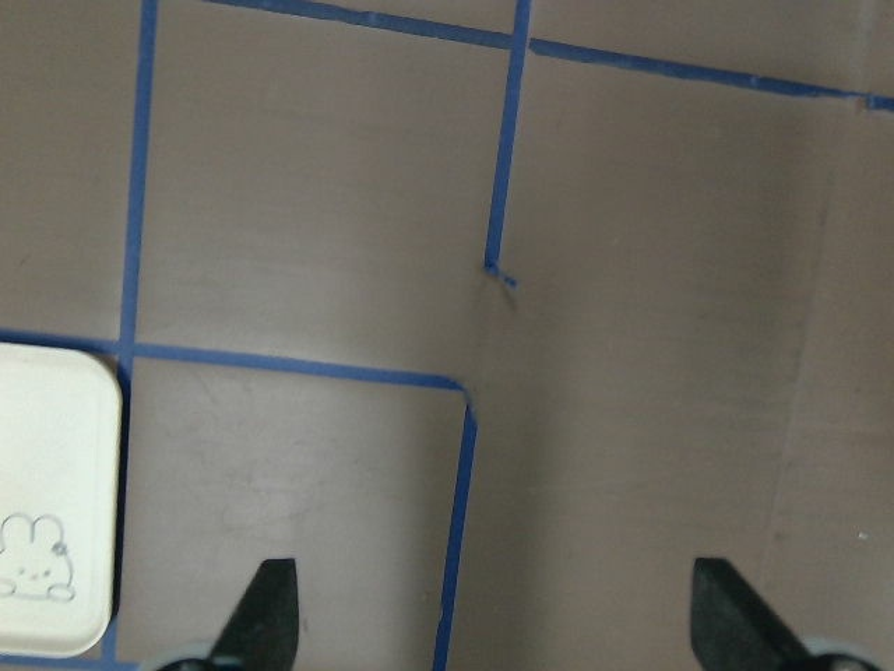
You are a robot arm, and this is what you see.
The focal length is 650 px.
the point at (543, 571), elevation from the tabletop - 0.0 centimetres.
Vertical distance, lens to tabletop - 45.1 centimetres.
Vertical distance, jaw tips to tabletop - 30.1 centimetres.
